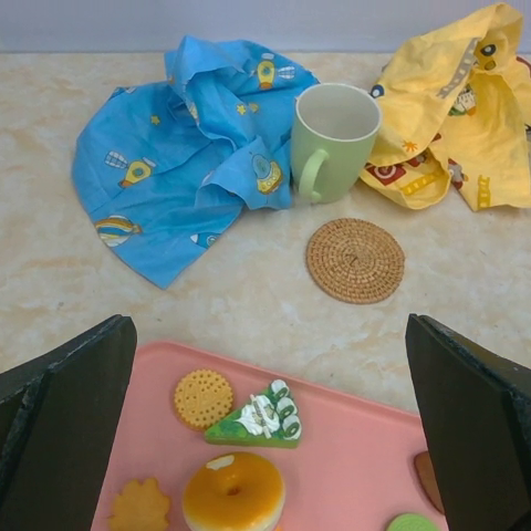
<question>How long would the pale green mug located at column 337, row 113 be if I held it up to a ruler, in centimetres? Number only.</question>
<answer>11.6</answer>
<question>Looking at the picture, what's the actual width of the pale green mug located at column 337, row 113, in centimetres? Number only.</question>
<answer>7.4</answer>
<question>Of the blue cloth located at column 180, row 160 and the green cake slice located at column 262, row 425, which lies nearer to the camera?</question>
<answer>green cake slice</answer>
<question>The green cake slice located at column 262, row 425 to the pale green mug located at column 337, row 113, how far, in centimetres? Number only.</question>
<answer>30.7</answer>
